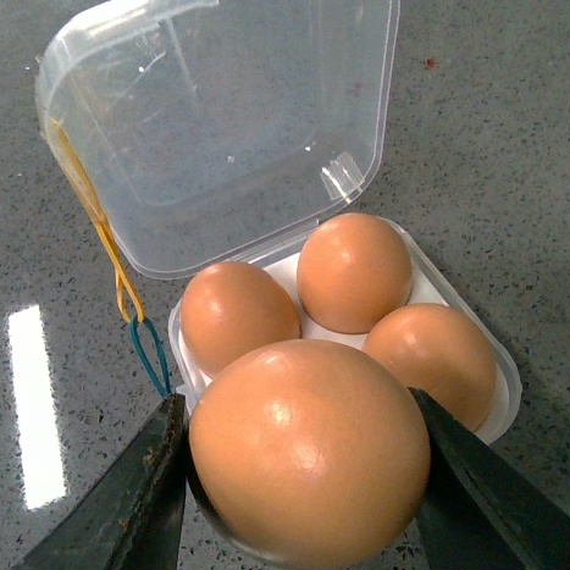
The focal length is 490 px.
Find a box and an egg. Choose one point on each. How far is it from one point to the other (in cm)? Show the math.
Box: pixel (508, 393), depth ≈ 14.3 cm
Egg: pixel (309, 450), depth ≈ 7.5 cm
Gap in the image plane ≈ 6.8 cm
Depth gap = 14.3 - 7.5 = 6.8 cm
Straight-line distance = √(gap in the image plane² + depth gap²) = √(6.8² + 6.8²) = 9.6 cm
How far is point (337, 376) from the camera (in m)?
0.082
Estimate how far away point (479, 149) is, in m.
0.256
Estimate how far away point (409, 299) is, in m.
0.176
